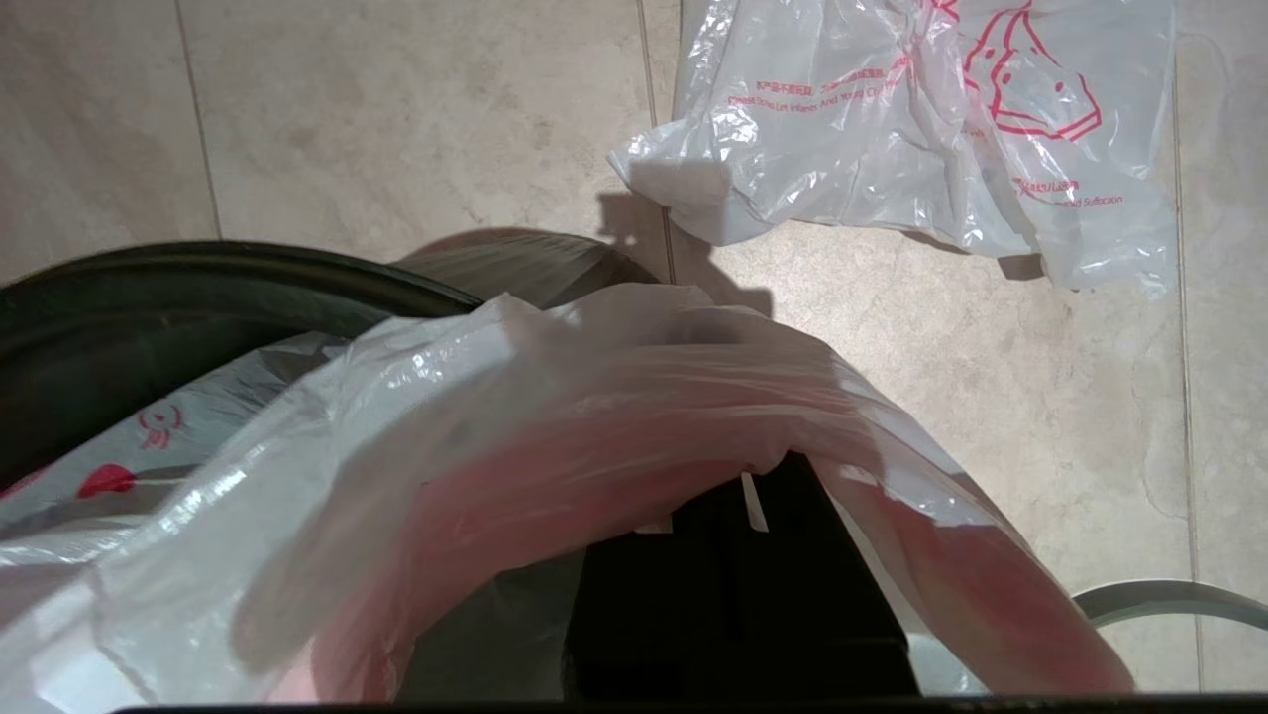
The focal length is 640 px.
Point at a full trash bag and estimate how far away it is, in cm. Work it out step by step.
Position in the image: (911, 119)
Endpoints: (622, 147), (1157, 147)
Apparent size = 1157 - 622 = 535 px
Actual size: about 25.7 cm
Distance from the camera = focal length * actual size / apparent size = 640 * 25.7 / 535 = 30.7 cm
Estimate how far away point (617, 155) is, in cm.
30.7
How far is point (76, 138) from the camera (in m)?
0.434
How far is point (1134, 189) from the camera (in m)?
0.297
